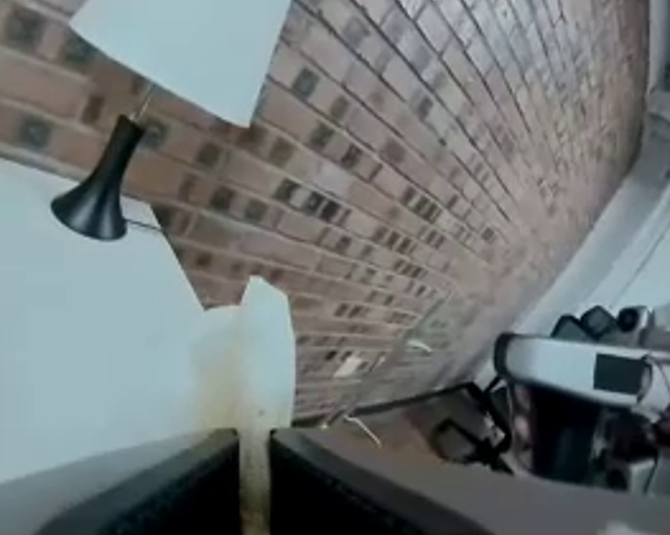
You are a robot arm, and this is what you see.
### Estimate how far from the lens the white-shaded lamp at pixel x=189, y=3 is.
10.4 inches

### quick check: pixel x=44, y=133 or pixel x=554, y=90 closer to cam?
pixel x=44, y=133

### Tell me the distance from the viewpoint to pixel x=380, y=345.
58.4 inches

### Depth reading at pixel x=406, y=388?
82.0 inches

